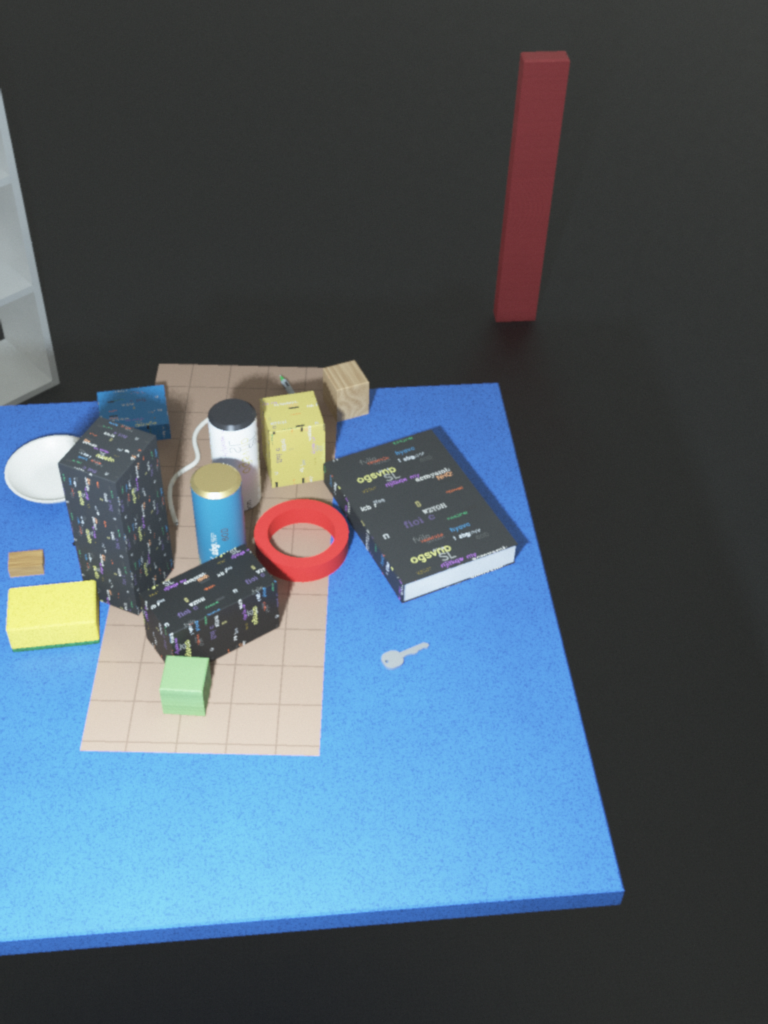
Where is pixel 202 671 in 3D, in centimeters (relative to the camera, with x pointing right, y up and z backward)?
(-18.0, -15.8, -128.3)

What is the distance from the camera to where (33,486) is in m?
1.51

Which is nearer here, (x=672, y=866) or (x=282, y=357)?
(x=672, y=866)

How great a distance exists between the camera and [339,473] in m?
1.50

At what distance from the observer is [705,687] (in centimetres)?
240.5

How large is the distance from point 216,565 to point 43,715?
0.23 m

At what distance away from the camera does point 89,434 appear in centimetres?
128.7

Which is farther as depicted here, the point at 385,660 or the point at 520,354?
the point at 520,354

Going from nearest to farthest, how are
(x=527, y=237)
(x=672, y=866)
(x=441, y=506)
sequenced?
(x=441, y=506) → (x=672, y=866) → (x=527, y=237)

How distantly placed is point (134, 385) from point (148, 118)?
1.21 m

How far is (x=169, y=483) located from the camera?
1.52 m

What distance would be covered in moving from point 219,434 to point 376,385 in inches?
62.97

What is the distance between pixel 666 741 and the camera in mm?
2320

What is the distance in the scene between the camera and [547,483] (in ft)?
9.10

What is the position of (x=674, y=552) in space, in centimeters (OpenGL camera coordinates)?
(59.3, -8.3, -264.2)

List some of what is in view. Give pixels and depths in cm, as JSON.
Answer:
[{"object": "book", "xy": [418, 515], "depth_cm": 145.6}, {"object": "block", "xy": [26, 563], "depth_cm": 141.4}]

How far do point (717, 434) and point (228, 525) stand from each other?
5.887ft

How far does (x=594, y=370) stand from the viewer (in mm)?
3042
